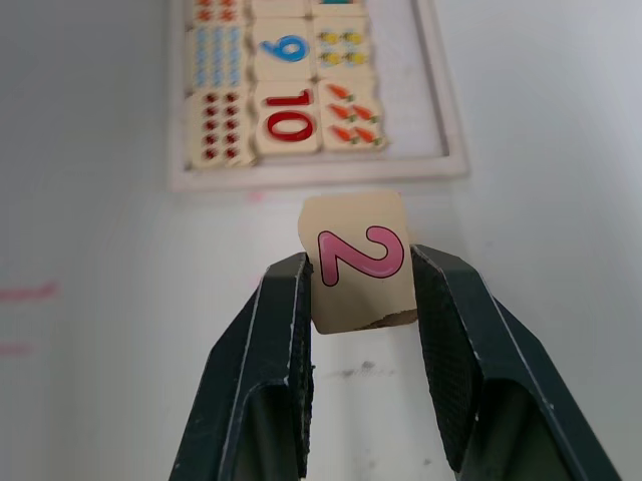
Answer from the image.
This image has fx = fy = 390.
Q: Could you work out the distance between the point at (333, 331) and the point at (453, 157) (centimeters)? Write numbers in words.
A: twelve centimetres
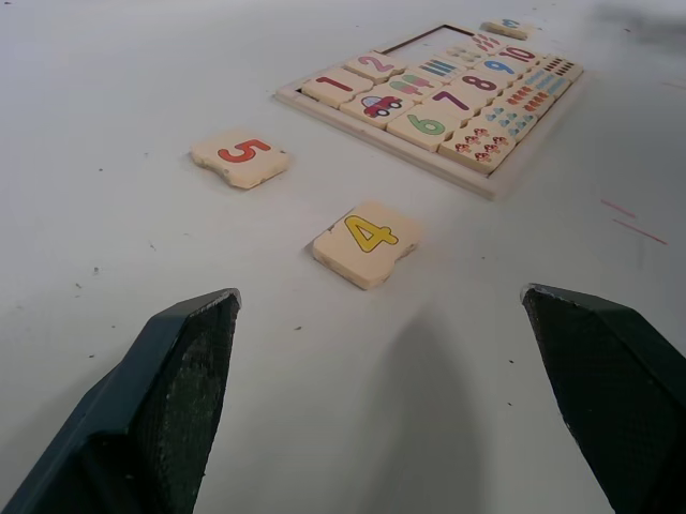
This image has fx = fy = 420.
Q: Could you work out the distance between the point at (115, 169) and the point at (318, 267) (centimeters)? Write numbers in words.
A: ten centimetres
